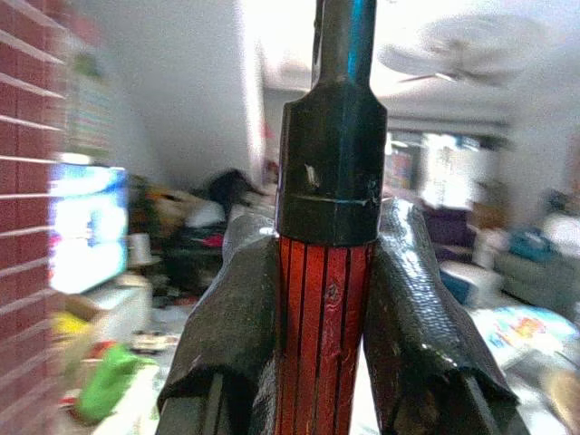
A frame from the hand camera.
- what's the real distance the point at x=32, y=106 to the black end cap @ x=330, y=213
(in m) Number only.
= 0.533
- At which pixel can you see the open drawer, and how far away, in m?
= no open drawer visible
